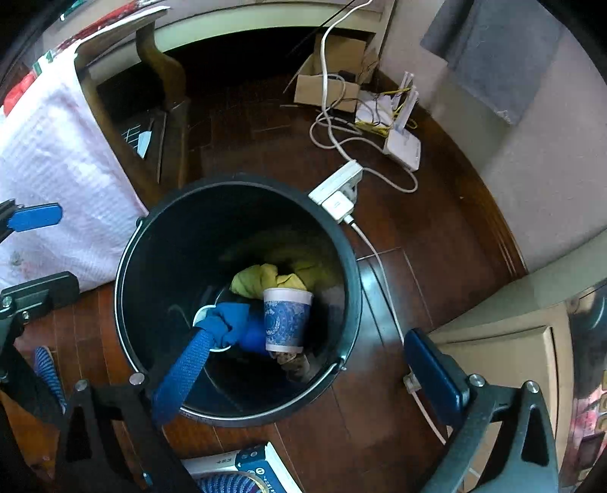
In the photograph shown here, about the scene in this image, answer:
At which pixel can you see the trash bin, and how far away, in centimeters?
(128, 250), 19.6 centimeters

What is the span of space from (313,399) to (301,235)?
0.175 m

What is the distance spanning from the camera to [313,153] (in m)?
0.568

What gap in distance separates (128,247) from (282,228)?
0.183m

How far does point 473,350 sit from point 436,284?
23.2cm

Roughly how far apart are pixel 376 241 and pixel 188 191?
0.390 meters

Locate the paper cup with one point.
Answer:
[286, 321]

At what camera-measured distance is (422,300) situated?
452 mm

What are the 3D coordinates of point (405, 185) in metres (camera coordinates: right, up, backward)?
(0.261, 0.199, -0.551)

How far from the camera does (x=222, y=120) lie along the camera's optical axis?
60.4 centimetres

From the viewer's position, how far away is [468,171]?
52.4cm

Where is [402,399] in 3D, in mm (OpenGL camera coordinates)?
(193, -276, -378)

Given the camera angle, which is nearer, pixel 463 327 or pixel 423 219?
pixel 463 327

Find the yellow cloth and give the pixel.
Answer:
[265, 278]

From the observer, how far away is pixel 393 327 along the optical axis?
0.430 meters

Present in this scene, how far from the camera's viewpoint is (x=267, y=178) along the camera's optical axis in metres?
0.227

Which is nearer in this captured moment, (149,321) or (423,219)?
(149,321)

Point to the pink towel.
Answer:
[57,159]

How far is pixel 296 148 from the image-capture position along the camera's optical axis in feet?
1.872

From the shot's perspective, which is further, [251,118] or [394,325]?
[251,118]

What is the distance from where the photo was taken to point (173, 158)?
17.09 inches

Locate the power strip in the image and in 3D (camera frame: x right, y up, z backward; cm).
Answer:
(337, 191), at (6.4, 14.1, -45.5)

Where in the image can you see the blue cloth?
[231, 321]
